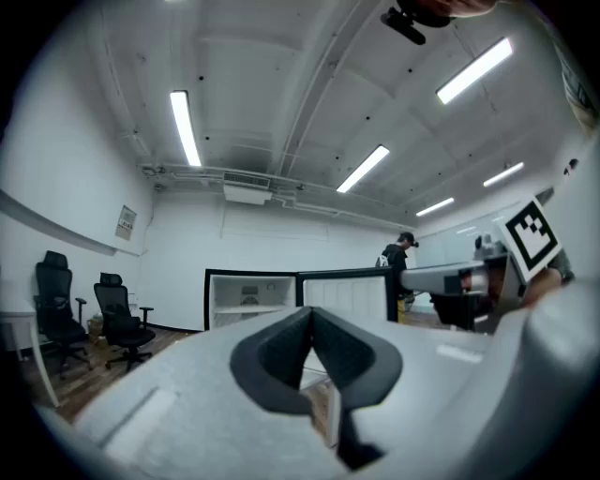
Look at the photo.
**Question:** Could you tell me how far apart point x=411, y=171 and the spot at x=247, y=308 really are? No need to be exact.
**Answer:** 4.2 meters

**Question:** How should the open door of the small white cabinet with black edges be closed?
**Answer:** swing it gently on its hinge

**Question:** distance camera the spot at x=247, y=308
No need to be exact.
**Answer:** 0.7 meters

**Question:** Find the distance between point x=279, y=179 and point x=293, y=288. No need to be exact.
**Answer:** 2.8 meters

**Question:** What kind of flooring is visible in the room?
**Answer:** wood-look flooring

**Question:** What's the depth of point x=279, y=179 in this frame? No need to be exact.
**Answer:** 3.0 meters

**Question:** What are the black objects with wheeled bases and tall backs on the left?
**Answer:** office chairs

